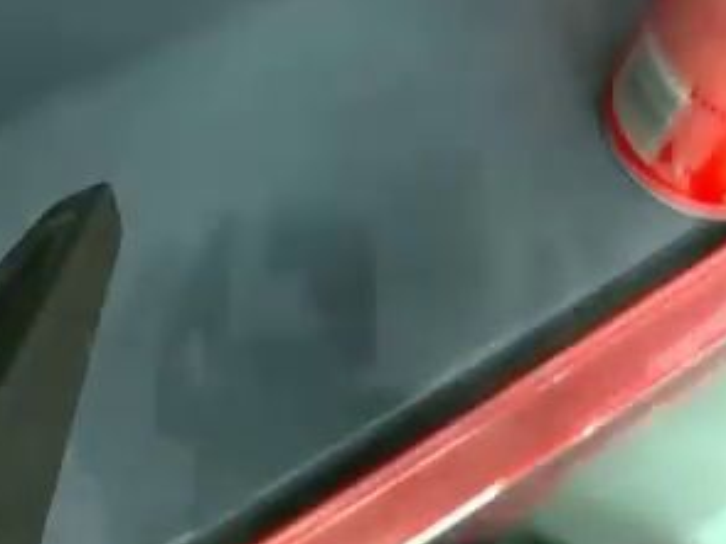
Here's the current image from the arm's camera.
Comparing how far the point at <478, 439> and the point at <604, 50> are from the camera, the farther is the point at <604, 50>.
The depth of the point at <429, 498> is 23 cm.
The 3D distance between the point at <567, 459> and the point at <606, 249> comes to 6 cm.
